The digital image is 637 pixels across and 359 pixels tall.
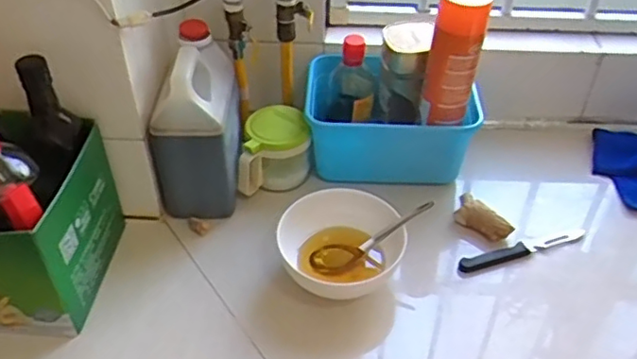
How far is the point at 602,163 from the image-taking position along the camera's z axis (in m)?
0.918

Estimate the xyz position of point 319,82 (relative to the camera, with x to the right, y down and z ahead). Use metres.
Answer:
(0.002, -0.139, 0.891)

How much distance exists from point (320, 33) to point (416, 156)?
23.1 centimetres

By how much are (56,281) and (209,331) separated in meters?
0.174

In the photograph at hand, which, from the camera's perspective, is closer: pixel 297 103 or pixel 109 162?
pixel 109 162

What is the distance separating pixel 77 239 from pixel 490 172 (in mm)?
675

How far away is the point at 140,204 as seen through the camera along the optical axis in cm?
81.9

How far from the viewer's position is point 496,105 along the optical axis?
3.534ft

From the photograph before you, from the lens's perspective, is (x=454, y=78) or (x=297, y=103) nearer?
(x=454, y=78)

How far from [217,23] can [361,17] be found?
233 mm

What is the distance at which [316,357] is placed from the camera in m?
0.704

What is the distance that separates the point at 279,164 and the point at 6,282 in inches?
14.40

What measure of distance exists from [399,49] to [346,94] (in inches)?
4.34

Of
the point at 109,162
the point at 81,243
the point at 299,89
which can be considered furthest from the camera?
the point at 299,89

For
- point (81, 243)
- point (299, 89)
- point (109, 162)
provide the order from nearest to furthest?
point (81, 243) < point (109, 162) < point (299, 89)

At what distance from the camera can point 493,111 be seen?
110.0cm

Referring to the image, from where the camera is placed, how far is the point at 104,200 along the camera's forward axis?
0.748m

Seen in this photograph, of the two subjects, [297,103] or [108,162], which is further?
[297,103]

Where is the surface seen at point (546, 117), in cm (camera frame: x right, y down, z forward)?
(36.6, -9.9, 99.1)

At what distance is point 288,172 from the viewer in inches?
33.91

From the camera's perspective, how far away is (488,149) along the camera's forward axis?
3.243 ft

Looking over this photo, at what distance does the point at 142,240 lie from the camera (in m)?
0.807

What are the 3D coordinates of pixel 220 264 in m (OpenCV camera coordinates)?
(-0.124, 0.108, 0.787)
